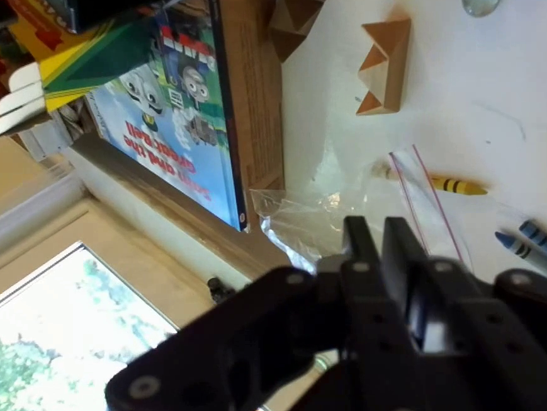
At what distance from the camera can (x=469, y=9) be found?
232 millimetres

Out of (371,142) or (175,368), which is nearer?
(175,368)

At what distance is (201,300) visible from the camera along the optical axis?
1.767ft

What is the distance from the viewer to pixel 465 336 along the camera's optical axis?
95 millimetres

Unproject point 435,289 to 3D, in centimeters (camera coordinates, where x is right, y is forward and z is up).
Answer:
(4.1, 11.6, -2.1)

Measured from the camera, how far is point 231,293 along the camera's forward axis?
50.0 centimetres

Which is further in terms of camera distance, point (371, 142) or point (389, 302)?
point (371, 142)

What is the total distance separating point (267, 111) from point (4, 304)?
1.400ft

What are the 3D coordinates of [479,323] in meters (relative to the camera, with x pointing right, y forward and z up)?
(0.043, 0.095, -0.024)

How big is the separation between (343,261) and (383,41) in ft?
0.56

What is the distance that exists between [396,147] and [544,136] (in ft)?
0.32

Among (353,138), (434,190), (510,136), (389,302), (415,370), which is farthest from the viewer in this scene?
(353,138)

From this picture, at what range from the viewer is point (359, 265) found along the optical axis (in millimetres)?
127

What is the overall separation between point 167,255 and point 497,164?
16.30 inches

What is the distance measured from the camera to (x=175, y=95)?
1.193ft

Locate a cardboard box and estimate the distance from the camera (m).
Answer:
[257, 98], 0.349 m

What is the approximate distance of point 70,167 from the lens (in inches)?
25.02

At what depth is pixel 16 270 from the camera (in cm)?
58.3
